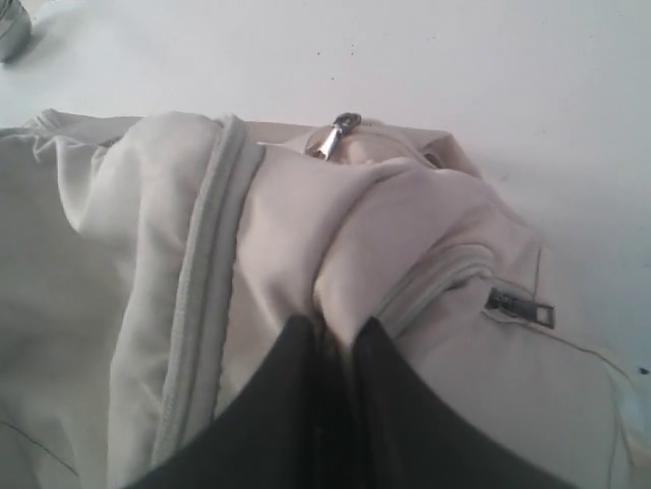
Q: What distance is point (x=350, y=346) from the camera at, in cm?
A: Its depth is about 10.7 centimeters.
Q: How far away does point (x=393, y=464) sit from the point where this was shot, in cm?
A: Point (x=393, y=464) sits about 6.4 centimeters away.
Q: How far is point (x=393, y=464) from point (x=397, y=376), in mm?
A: Around 25 millimeters, point to point.
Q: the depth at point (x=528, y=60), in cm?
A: It's about 41.2 centimeters away.
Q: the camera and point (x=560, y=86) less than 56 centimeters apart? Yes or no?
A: yes
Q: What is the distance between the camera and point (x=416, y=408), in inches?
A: It's about 3.1 inches away.
